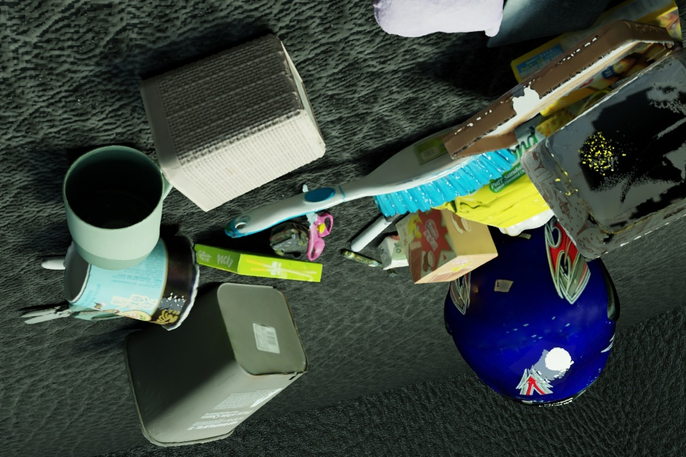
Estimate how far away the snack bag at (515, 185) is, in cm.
81.4
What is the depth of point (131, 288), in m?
0.69
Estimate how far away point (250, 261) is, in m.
0.86
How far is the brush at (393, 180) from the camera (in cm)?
74.4
